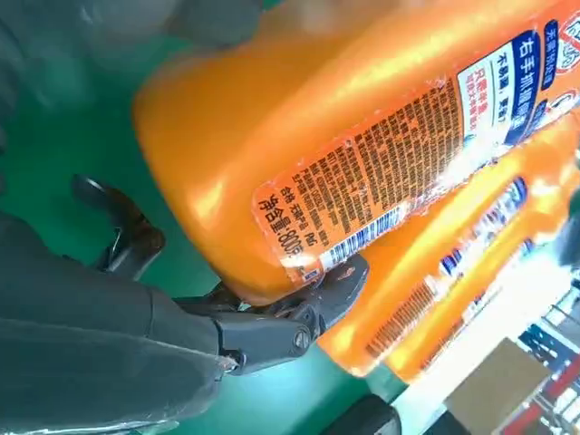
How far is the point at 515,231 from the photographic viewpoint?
34.4cm

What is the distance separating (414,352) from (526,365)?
72.7 cm

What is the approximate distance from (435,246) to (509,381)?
83.6 cm

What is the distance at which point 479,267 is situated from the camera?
33.6 centimetres

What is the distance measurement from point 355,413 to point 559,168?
412 mm

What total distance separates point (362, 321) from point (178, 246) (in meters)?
0.126

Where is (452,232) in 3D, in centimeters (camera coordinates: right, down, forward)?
(10.7, 1.0, 26.3)

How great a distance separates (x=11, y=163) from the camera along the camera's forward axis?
151 millimetres

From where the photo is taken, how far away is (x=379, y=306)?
0.842 ft

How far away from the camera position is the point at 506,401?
2.918ft

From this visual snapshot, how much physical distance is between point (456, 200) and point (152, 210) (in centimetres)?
19.3

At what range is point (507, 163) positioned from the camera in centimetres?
26.7

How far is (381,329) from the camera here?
10.31 inches

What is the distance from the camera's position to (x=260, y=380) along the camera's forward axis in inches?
13.91

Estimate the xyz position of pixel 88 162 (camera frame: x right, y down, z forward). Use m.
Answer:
(-0.089, -0.024, 0.169)

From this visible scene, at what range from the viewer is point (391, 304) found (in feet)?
0.850

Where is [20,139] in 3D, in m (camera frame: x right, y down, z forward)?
(-0.106, -0.031, 0.149)
